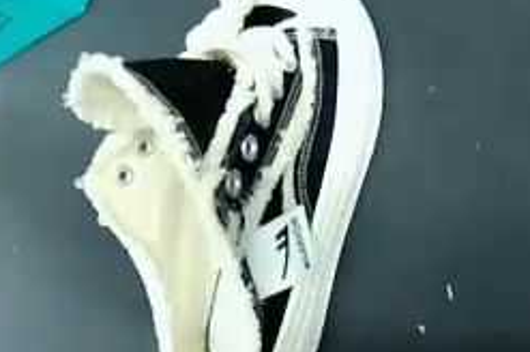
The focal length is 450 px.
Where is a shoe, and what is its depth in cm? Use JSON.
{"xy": [226, 172], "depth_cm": 17.4}
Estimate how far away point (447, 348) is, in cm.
19.9
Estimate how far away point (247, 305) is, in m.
0.199
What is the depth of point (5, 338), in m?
0.479
